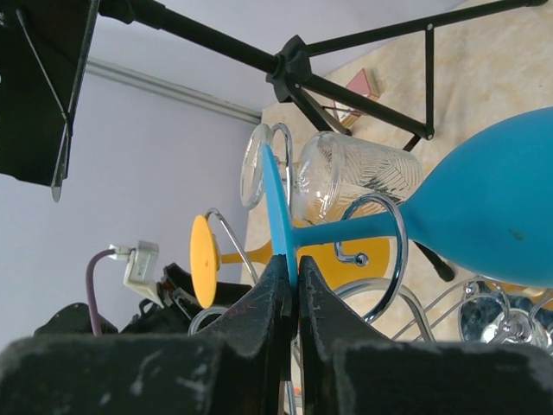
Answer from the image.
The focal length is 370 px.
From where the picture was taken, the spot at (511, 53) is about 17.6 inches away.
The spot at (143, 78) appears at a camera distance of 37.1 inches.
Measured from the camera, the spot at (454, 84) is 20.3 inches away.
Measured from the camera, the spot at (390, 60) is 25.0 inches away.
The range from the camera to the spot at (243, 312) is 3.5 inches.
